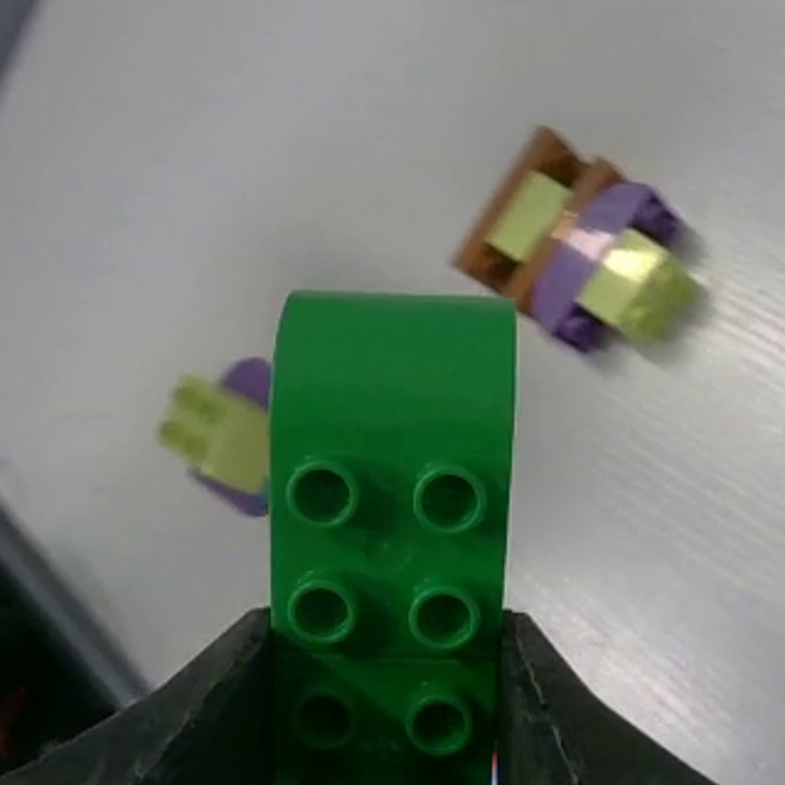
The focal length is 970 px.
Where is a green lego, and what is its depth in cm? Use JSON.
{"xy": [390, 385], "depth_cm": 12.4}
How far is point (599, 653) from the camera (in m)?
0.370
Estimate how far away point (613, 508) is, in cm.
37.3
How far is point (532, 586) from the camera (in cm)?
39.0
